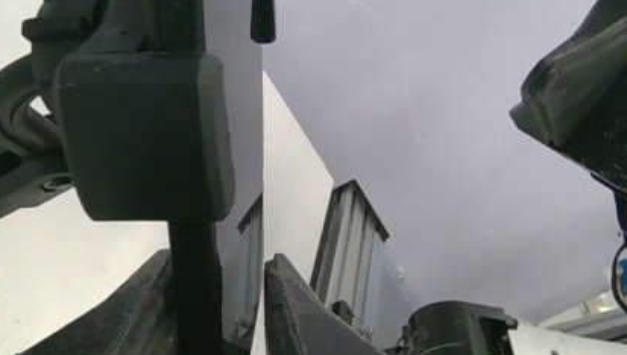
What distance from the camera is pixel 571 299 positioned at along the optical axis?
2.882 feet

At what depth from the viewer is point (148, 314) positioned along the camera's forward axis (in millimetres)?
100

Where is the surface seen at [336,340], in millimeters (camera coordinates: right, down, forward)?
(3, 23, 93)

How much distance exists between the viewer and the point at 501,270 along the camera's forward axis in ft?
2.851

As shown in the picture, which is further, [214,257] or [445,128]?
[445,128]

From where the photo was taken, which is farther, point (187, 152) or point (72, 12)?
point (72, 12)

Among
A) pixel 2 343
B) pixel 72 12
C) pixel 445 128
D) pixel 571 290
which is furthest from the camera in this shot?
pixel 571 290

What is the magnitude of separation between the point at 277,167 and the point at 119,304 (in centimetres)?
55.5

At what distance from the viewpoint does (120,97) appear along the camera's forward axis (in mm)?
86

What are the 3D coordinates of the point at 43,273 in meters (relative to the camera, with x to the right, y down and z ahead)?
(-0.144, 0.051, 0.336)

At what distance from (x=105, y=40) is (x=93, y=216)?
0.026m

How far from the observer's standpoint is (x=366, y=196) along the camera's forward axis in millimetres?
838

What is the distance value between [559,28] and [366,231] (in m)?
0.311

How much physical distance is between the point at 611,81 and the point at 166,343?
10.44 inches

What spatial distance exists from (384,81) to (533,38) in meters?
0.160

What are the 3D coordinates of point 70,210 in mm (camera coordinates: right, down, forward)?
(-142, 19, 372)

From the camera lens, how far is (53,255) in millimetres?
347

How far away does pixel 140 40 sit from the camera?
91 millimetres

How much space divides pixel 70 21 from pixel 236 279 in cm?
5.9

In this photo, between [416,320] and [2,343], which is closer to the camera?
[2,343]

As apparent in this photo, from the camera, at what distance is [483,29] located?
719 millimetres

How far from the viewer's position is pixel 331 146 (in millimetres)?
808

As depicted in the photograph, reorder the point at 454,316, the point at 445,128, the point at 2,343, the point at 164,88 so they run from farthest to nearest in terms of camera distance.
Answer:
1. the point at 445,128
2. the point at 454,316
3. the point at 2,343
4. the point at 164,88
